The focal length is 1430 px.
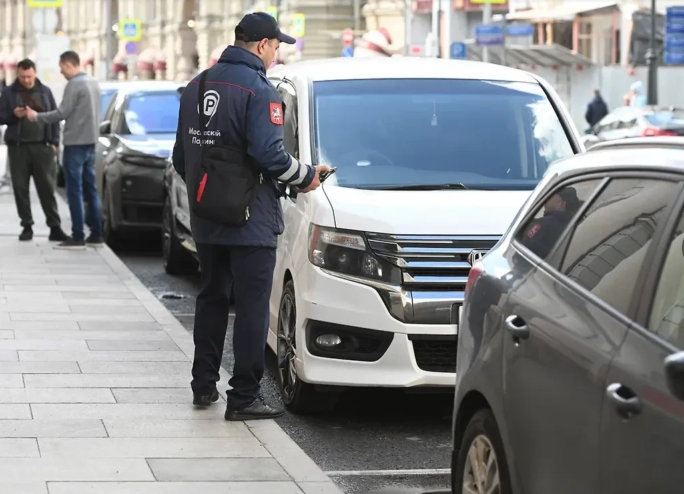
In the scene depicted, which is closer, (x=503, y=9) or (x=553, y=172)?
(x=553, y=172)

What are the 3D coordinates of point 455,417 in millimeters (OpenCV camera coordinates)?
(388, 582, 4891)

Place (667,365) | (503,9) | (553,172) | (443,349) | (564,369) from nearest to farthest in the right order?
(667,365) < (564,369) < (553,172) < (443,349) < (503,9)

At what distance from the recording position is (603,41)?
48031 millimetres

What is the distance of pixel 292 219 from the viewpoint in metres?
7.57

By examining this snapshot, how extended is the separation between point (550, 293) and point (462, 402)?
74cm

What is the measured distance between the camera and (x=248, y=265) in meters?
6.79

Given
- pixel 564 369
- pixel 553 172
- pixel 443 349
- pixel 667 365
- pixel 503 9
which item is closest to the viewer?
pixel 667 365

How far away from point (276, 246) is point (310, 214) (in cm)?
41

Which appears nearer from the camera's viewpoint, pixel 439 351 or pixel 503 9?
pixel 439 351

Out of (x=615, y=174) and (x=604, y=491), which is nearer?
(x=604, y=491)

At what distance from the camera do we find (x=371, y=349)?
6867 mm

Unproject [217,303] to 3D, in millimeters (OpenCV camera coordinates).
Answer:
(-618, 279, 7086)

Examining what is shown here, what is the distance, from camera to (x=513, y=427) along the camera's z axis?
13.9ft

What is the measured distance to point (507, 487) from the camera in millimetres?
4293

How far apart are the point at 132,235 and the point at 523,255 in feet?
38.7

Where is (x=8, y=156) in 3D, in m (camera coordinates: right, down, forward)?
(-3.49, -0.95, 14.99)

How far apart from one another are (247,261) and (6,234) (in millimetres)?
9750

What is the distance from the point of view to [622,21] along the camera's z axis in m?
45.0

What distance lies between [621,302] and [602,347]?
0.13m

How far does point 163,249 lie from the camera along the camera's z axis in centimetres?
1346

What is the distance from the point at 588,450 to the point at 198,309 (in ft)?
12.2

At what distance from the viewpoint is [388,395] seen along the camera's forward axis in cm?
802
